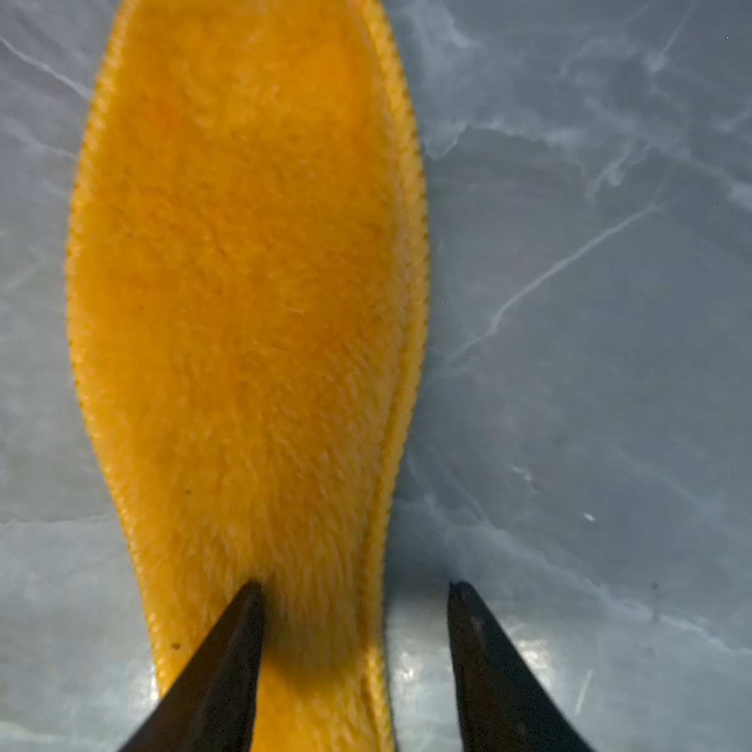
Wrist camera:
Along the approach vector, what's the offset from the TCP to the orange-yellow insole @ (249, 239) (centimeters)?
3.2 cm.
Sideways and up-down adjustment to point the claw at the orange-yellow insole @ (249, 239) (centimeters)?
Left 2.4 cm and up 7.0 cm.
